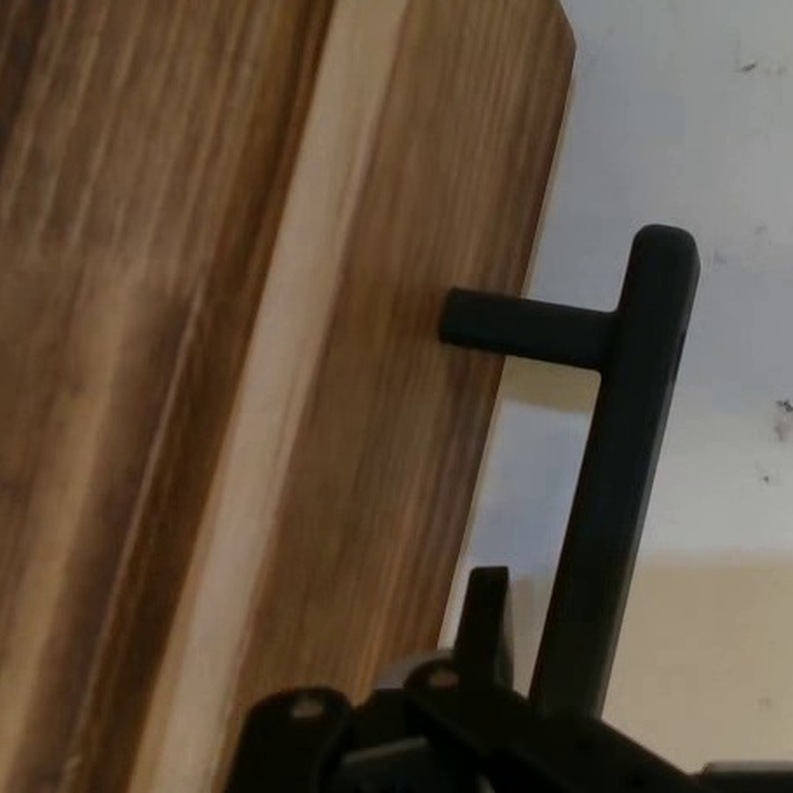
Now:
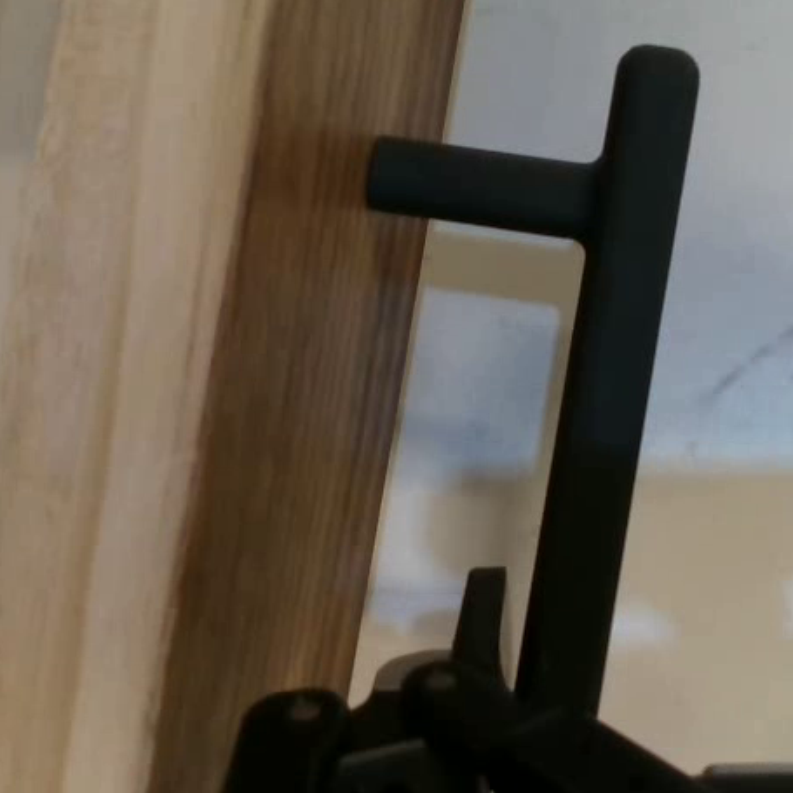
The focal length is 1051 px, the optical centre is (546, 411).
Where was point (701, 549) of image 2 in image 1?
out of view
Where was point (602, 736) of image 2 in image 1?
on the gripper
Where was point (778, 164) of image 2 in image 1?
out of view
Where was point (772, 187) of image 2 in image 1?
out of view
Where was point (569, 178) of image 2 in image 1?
moved
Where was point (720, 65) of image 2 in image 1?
out of view
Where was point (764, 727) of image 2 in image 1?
out of view
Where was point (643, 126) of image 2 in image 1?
moved
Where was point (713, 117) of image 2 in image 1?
out of view
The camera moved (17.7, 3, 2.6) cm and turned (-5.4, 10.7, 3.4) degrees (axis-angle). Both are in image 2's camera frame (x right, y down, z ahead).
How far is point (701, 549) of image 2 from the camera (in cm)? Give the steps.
Same point in image 1: out of view, so can't triangulate
Depth ≈ 24.6 cm
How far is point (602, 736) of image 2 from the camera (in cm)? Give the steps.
Same point in image 1: it moves with the camera, so can't triangulate
Depth ≈ 10.8 cm
